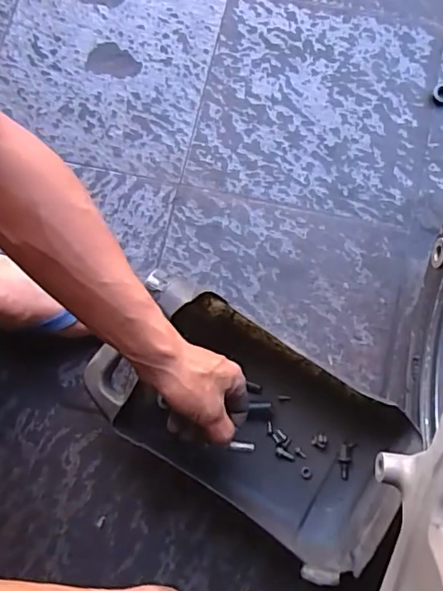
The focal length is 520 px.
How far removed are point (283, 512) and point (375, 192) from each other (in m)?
0.39

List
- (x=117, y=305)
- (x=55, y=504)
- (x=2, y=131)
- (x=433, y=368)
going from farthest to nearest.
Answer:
(x=55, y=504)
(x=433, y=368)
(x=117, y=305)
(x=2, y=131)

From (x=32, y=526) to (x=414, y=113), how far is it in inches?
26.90

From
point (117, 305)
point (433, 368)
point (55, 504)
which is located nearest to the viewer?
point (117, 305)

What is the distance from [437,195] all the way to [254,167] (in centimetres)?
23.4

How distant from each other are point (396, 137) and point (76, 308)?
457 millimetres

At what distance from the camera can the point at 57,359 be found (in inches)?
25.15

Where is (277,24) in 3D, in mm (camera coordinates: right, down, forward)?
(78, -377, 684)

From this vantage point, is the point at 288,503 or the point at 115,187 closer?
the point at 288,503

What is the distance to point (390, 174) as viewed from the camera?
2.125 ft

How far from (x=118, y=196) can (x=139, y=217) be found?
41 mm

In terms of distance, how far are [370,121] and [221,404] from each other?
0.42 meters

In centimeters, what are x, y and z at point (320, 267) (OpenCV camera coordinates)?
(12.3, -3.8, 63.8)

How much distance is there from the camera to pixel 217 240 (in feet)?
2.14

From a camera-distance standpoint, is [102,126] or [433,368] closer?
[433,368]

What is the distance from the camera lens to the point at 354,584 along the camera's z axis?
0.58 m

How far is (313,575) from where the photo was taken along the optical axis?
0.51 meters

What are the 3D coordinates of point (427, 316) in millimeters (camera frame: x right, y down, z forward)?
(228, 20, 570)

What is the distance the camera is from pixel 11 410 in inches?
25.21

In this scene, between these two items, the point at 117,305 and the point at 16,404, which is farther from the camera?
the point at 16,404

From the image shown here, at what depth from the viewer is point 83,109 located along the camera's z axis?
684mm

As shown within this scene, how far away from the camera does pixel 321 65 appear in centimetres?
67.1

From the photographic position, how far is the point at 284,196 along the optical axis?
0.65 metres
